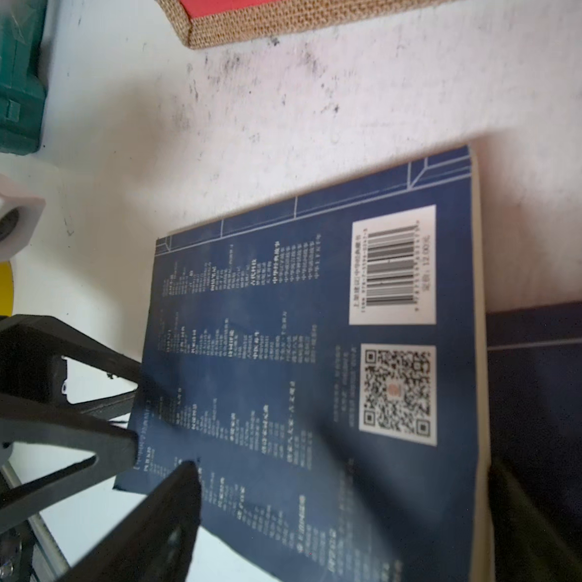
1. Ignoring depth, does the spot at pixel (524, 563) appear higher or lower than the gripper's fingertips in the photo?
lower
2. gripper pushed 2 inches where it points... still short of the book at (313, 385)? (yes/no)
no
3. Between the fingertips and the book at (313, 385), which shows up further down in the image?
the fingertips
